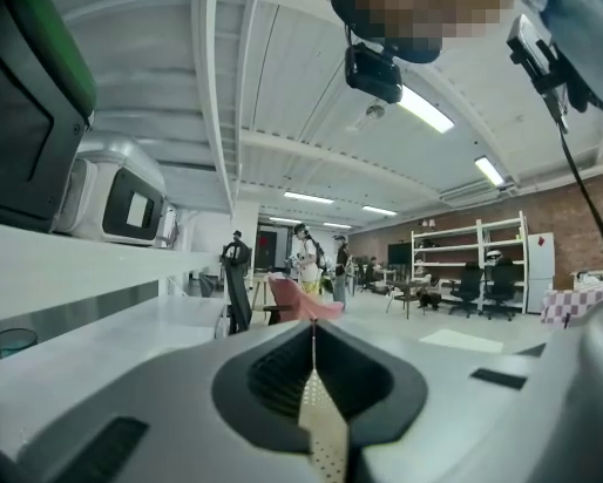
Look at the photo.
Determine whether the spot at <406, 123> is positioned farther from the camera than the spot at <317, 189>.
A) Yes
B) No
B) No

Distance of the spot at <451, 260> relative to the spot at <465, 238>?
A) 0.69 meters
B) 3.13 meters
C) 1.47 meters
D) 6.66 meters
A) 0.69 meters

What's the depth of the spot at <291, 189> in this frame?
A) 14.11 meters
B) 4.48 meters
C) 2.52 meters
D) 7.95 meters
B) 4.48 meters

